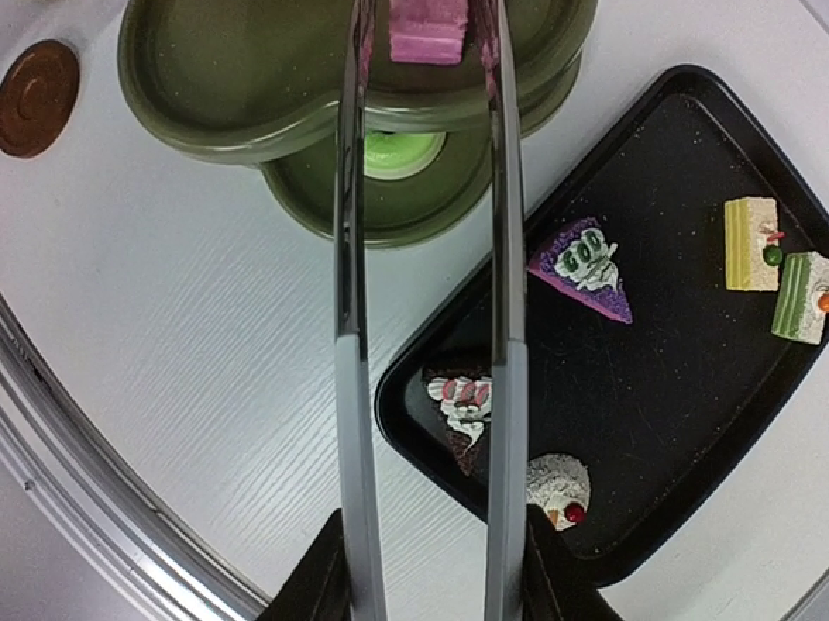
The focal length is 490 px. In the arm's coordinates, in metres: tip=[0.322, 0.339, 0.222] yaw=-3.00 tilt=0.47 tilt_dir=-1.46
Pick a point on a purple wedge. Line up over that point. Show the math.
Purple wedge: at (585, 262)
Where the gripper would land: (434, 374)
Error right in the picture ~ 0.091 m
Error up in the picture ~ 0.065 m
Picture right, in the arm's axes = (cos(yaw), sin(yaw)) = (cos(-3.00), sin(-3.00)) = (-0.990, -0.141)
Picture up, in the arm's axes = (-sin(yaw), cos(yaw)) = (0.141, -0.990)
Move = error right * picture right + error up * picture up = 0.091 * (-0.990, -0.141) + 0.065 * (0.141, -0.990) = (-0.081, -0.077) m
Goal = tip + move = (0.322, 0.339) + (-0.081, -0.077) = (0.241, 0.262) m
Distance to move = sqrt((-0.081)**2 + (-0.077)**2) = 0.112 m
Lined up before the move (within 0.02 m)? 0.112 >= 0.02, so no
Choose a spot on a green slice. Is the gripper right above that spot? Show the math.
Green slice: at (804, 293)
Where the gripper would land: (434, 374)
Error right in the picture ~ 0.270 m
Error up in the picture ~ 0.041 m
Picture right, in the arm's axes = (cos(yaw), sin(yaw)) = (cos(-3.00), sin(-3.00)) = (-0.990, -0.141)
Picture up, in the arm's axes = (-sin(yaw), cos(yaw)) = (0.141, -0.990)
Move = error right * picture right + error up * picture up = 0.270 * (-0.990, -0.141) + 0.041 * (0.141, -0.990) = (-0.262, -0.079) m
Goal = tip + move = (0.322, 0.339) + (-0.262, -0.079) = (0.060, 0.260) m
Distance to move = sqrt((-0.262)**2 + (-0.079)**2) = 0.274 m
Lined up (within 0.02 m)? 0.274 >= 0.02, so no
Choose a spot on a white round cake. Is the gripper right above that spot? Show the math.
White round cake: at (557, 486)
Where the gripper would land: (434, 374)
Error right in the picture ~ 0.078 m
Error up in the picture ~ -0.080 m
Picture right, in the arm's axes = (cos(yaw), sin(yaw)) = (cos(-3.00), sin(-3.00)) = (-0.990, -0.141)
Picture up, in the arm's axes = (-sin(yaw), cos(yaw)) = (0.141, -0.990)
Move = error right * picture right + error up * picture up = 0.078 * (-0.990, -0.141) + (-0.080) * (0.141, -0.990) = (-0.088, 0.068) m
Goal = tip + move = (0.322, 0.339) + (-0.088, 0.068) = (0.234, 0.407) m
Distance to move = sqrt((-0.088)**2 + 0.068**2) = 0.111 m
Lined up (within 0.02 m)? 0.111 >= 0.02, so no
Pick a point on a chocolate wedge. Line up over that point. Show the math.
Chocolate wedge: at (458, 410)
Where the gripper would land: (434, 374)
Error right in the picture ~ 0.014 m
Error up in the picture ~ -0.022 m
Picture right, in the arm's axes = (cos(yaw), sin(yaw)) = (cos(-3.00), sin(-3.00)) = (-0.990, -0.141)
Picture up, in the arm's axes = (-sin(yaw), cos(yaw)) = (0.141, -0.990)
Move = error right * picture right + error up * picture up = 0.014 * (-0.990, -0.141) + (-0.022) * (0.141, -0.990) = (-0.017, 0.020) m
Goal = tip + move = (0.322, 0.339) + (-0.017, 0.020) = (0.305, 0.359) m
Distance to move = sqrt((-0.017)**2 + 0.020**2) = 0.026 m
Lined up before the move (within 0.02 m)? 0.026 >= 0.02, so no
